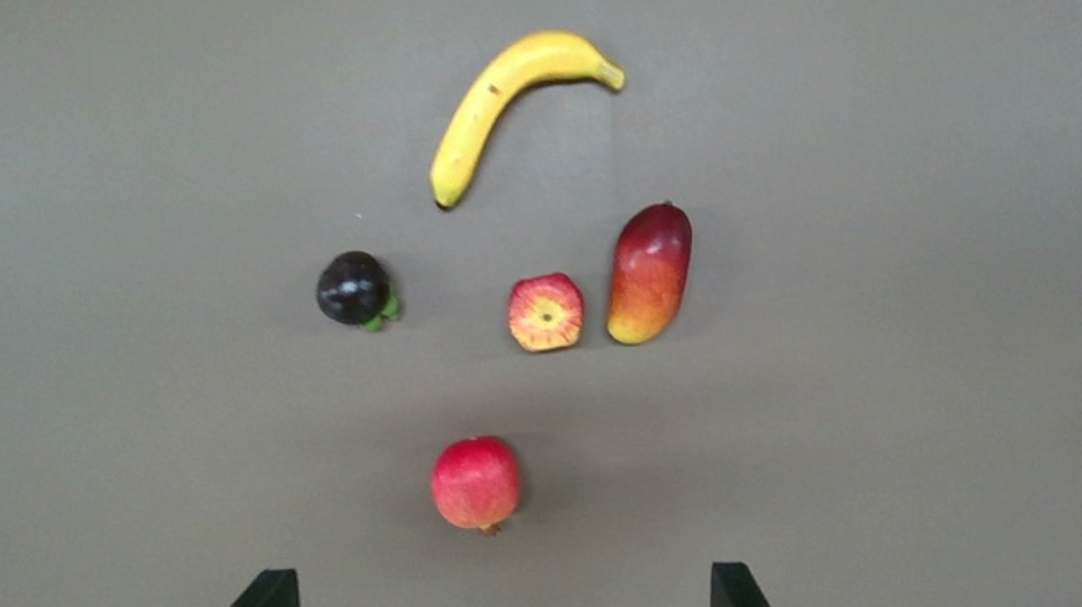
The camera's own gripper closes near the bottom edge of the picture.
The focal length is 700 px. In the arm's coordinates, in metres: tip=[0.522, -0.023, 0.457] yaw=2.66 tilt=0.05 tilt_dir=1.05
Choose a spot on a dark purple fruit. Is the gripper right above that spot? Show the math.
Dark purple fruit: at (354, 288)
Going straight down, the gripper lands at: (542, 326)
Gap right in the picture ≈ -0.153 m
Gap up in the picture ≈ 0.034 m
Picture right, in the arm's axes = (cos(yaw), sin(yaw)) = (cos(2.66), sin(2.66)) = (-0.886, 0.463)
Picture up, in the arm's axes = (-sin(yaw), cos(yaw)) = (-0.463, -0.886)
Move = gap right × picture right + gap up × picture up = -0.153 × (-0.886, 0.463) + 0.034 × (-0.463, -0.886) = (0.120, -0.101) m
Goal = tip + move = (0.522, -0.023) + (0.120, -0.101) = (0.642, -0.124) m
Distance to move = √(0.120² + (-0.101)²) = 0.157 m
Lined up (within 0.02 m)? 0.157 ≥ 0.02, so no
